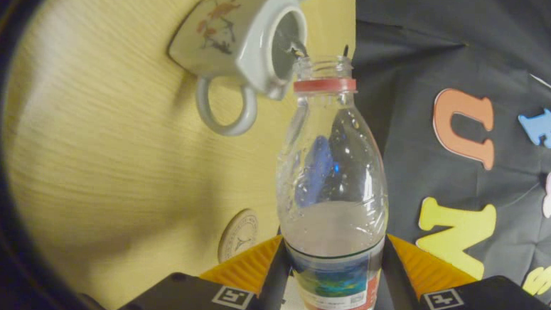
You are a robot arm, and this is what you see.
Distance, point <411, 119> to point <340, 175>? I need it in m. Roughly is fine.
About 0.63 m.
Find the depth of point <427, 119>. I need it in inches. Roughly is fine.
About 23 in.
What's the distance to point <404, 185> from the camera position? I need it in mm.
About 600 mm.
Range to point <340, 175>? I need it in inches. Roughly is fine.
About 4 in.
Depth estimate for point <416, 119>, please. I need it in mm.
About 588 mm.
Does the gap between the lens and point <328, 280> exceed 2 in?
Yes.
